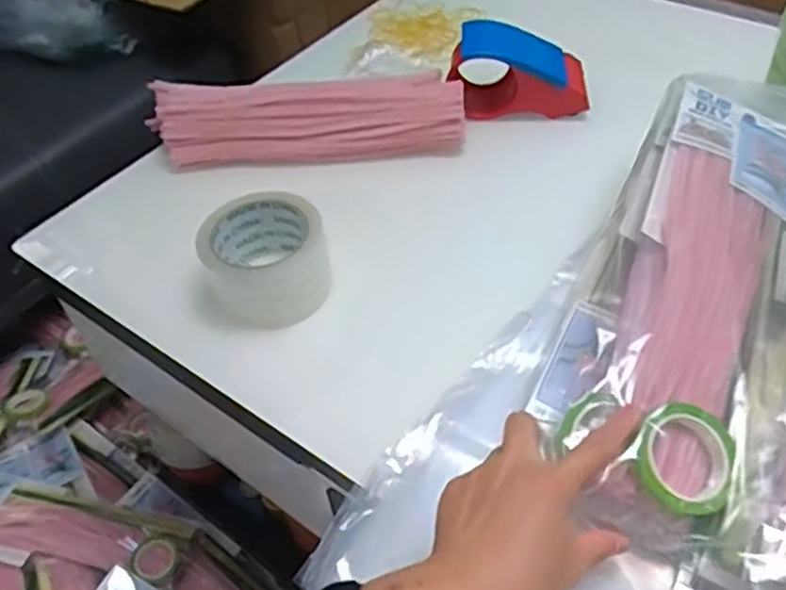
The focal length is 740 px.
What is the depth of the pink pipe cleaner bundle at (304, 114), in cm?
77.5
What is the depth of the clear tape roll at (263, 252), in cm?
62.4
